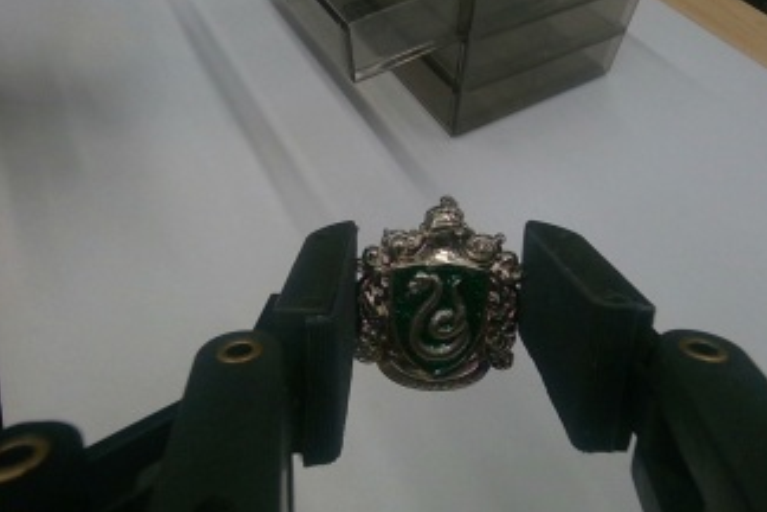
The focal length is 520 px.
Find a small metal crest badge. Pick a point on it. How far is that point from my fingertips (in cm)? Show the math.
Where the fingertips would meet: at (425, 269), depth ≈ 11.2 cm
Small metal crest badge: at (439, 278), depth ≈ 9.2 cm
Ahead = object depth − fingertip depth = 9.2 − 11.2 = -2.0 cm
Right of the fingertips ≈ 0.1 cm
Down from the fingertips ≈ 0.0 cm
Distance = √(ahead² + right² + down²) = √((-2.0)² + 0.1² + 0.0²) = 2.0 cm
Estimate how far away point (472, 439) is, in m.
0.218
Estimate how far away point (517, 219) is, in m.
0.287
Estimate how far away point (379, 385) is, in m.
0.231
